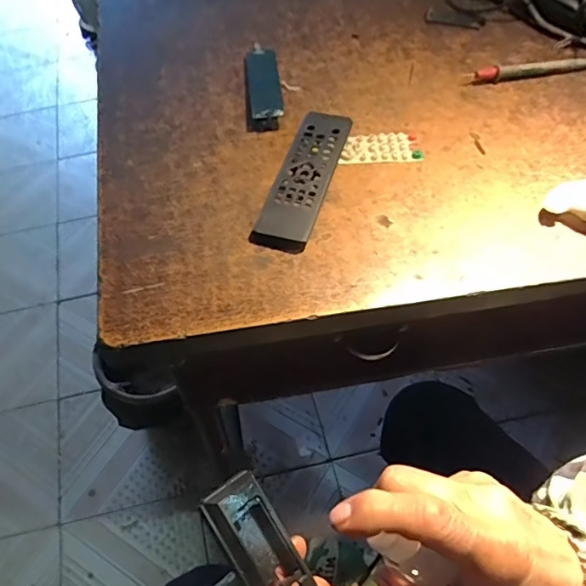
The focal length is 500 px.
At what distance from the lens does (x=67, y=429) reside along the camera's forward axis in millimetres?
1106

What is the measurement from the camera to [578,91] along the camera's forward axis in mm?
477

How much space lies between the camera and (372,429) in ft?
3.610

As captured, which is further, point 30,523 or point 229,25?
point 30,523

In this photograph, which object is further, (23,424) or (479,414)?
(23,424)

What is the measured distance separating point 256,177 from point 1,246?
1388 mm

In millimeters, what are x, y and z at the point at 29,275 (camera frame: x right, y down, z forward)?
(-756, -43, 1404)

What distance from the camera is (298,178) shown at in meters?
0.394

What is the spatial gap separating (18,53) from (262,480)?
7.350 feet

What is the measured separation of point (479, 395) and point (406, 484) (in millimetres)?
978

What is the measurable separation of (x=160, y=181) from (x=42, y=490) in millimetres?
924

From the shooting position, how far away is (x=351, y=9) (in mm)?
564

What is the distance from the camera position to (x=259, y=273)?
34.6cm

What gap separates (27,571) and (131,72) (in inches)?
37.65

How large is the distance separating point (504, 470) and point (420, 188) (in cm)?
39.9

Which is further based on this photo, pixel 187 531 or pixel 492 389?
pixel 492 389

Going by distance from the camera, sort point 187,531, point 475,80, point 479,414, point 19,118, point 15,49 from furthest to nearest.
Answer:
point 15,49, point 19,118, point 187,531, point 479,414, point 475,80

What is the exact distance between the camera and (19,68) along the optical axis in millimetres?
2155

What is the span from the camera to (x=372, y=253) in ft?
1.180

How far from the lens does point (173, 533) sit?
96.1cm

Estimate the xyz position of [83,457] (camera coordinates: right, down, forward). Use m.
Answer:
(-0.476, 0.375, 1.071)

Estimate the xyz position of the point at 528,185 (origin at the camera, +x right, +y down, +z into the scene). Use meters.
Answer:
(0.182, -0.080, 0.405)

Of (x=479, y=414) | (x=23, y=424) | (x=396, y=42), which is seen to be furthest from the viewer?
(x=23, y=424)
